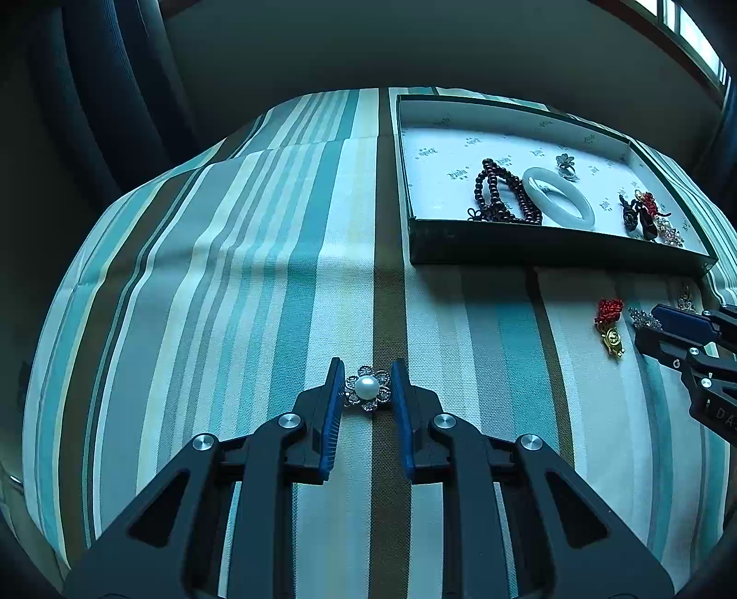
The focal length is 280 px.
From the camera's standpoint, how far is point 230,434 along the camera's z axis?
118mm

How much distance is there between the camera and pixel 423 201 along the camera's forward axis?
19.2 centimetres

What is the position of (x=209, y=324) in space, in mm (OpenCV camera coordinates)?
(-96, 16, 153)

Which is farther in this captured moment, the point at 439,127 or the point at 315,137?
the point at 315,137

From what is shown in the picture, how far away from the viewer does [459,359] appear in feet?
0.433

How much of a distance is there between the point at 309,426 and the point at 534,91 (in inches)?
34.43

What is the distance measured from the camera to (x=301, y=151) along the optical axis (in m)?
0.250

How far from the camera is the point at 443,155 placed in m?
0.226

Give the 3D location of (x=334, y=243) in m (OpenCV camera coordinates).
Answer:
(-0.021, -0.035, 0.177)

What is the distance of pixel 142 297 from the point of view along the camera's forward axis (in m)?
0.170

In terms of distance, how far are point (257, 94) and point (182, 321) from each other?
2.342ft

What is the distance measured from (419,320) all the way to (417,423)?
0.236 feet

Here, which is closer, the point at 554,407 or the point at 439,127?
the point at 554,407

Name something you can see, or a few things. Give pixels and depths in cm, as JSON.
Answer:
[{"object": "pearl flower brooch", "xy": [367, 388], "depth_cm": 12.1}]

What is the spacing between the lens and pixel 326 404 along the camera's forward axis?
8.9 cm

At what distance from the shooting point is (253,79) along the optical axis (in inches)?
20.79

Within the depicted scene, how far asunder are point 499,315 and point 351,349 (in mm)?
81

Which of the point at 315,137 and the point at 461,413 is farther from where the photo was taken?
the point at 315,137
